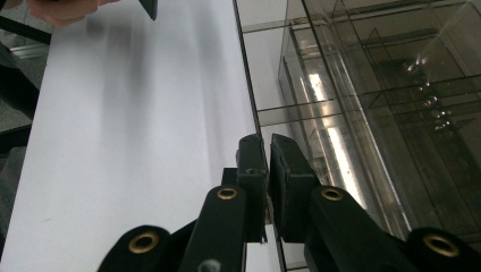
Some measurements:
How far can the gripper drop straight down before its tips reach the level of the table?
The tips are 0.095 m up.
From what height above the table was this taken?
It's 0.201 m up.
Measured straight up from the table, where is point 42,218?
Its height is 0.000 m.
